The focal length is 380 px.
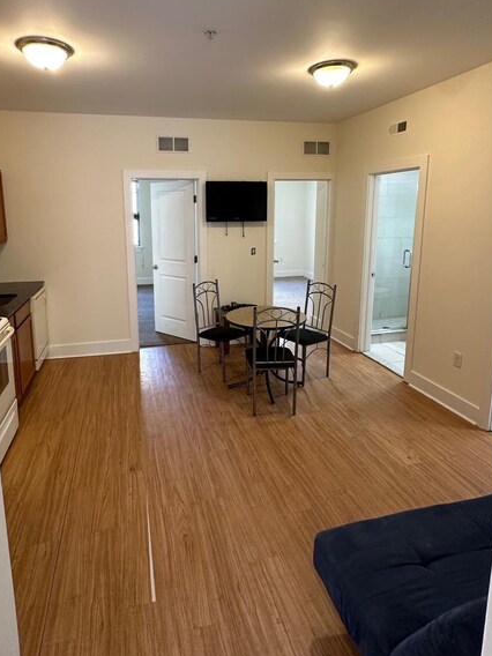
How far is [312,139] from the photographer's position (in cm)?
446

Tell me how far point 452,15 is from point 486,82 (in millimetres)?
987

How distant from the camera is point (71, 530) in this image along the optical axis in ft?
6.94

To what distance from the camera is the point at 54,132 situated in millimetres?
3576

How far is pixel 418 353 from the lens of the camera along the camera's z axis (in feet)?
12.4

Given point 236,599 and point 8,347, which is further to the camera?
point 8,347

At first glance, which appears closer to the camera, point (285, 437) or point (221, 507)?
point (221, 507)

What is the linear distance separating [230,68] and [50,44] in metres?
1.23

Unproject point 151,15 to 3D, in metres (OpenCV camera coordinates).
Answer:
(-0.50, -1.66, 1.75)

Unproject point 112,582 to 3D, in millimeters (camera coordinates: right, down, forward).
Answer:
(-629, 1146, 1866)

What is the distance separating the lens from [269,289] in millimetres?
4905

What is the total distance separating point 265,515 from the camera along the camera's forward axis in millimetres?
2310

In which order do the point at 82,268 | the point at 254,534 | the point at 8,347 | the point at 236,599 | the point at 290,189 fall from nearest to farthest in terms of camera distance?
the point at 236,599 → the point at 254,534 → the point at 8,347 → the point at 82,268 → the point at 290,189

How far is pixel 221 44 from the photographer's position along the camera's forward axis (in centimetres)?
212

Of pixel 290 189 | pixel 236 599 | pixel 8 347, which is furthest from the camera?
pixel 290 189

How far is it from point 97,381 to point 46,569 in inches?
81.5

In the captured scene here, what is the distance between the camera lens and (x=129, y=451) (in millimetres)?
2790

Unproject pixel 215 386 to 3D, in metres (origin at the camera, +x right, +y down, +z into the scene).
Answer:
(-0.33, 0.53, 3.82)

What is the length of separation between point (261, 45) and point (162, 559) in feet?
9.67

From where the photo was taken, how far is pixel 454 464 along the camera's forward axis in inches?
111

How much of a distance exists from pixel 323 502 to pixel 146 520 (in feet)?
3.37

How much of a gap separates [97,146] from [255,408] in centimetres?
317

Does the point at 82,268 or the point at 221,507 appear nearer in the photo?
the point at 221,507
